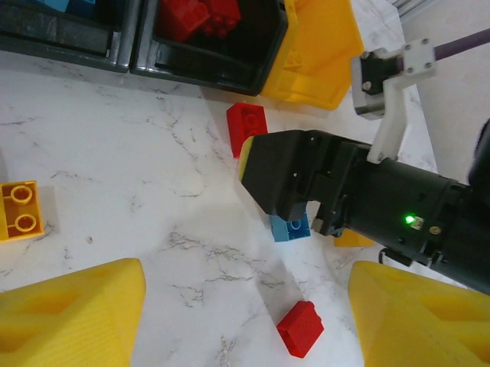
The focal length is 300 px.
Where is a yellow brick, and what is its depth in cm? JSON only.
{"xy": [19, 210], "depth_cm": 16.5}
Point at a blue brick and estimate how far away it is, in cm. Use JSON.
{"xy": [290, 228], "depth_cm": 28.2}
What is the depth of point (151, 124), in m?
0.243
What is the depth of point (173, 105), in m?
0.259
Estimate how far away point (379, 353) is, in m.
0.075
